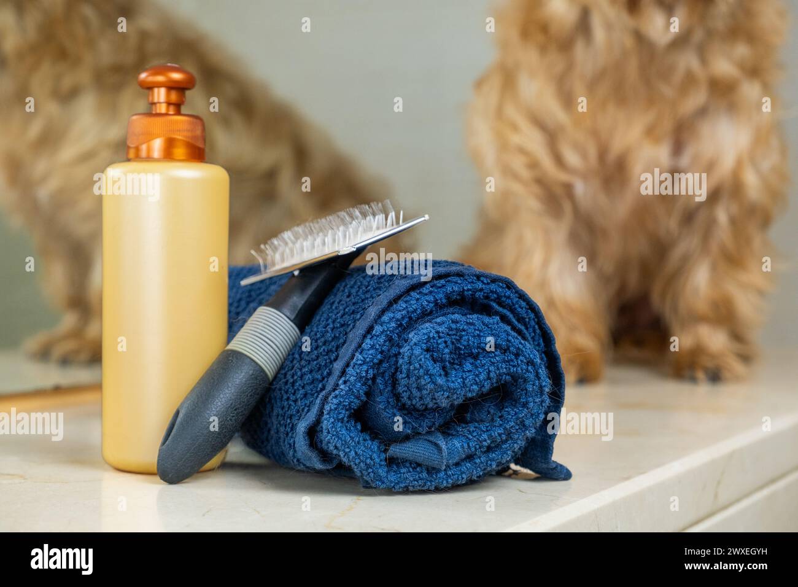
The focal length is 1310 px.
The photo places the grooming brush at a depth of 60.8 cm.
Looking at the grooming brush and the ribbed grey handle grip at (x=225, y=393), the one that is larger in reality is the grooming brush.
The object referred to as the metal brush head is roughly 9.4 cm long.
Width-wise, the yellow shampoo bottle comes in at 5.8 cm.
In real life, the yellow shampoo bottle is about 18.7 cm long.
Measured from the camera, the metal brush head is 61.8 cm away.
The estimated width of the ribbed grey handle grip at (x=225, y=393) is 2.7 cm.
